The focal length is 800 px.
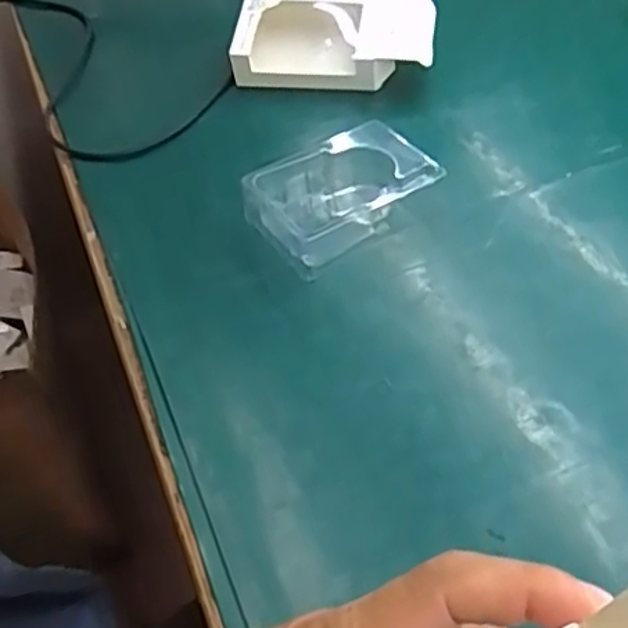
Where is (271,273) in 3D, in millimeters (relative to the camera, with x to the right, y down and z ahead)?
(-32, -30, 591)

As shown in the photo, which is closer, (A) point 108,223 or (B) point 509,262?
(B) point 509,262

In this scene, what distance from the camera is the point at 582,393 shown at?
49.4cm

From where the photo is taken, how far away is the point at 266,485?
18.39 inches

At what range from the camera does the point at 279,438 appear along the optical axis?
1.622 feet

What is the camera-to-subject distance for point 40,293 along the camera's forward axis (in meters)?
1.01

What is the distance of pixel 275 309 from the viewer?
1.858 ft

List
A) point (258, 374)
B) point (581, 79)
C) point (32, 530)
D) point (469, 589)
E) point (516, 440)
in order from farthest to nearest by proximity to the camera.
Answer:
1. point (32, 530)
2. point (581, 79)
3. point (258, 374)
4. point (516, 440)
5. point (469, 589)

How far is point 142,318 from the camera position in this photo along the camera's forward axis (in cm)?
59.0

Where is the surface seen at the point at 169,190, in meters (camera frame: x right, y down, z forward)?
(-0.121, -0.104, 0.668)

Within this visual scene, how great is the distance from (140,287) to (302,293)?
12.7cm

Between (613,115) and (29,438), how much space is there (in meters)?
0.78

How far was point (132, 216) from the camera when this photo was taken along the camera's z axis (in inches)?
25.78

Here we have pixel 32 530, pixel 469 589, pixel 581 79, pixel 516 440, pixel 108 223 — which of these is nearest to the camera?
pixel 469 589

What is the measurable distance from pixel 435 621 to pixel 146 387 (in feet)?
1.10

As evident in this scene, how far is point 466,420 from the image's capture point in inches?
19.27

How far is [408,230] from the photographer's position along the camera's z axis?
605 millimetres

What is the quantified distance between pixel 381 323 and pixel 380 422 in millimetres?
83

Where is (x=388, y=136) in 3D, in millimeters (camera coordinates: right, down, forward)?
(60, -143, 632)

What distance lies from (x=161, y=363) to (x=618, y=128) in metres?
0.44

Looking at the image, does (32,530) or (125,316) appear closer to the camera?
(125,316)

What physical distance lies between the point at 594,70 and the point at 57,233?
90.8 cm

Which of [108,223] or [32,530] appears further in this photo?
[32,530]
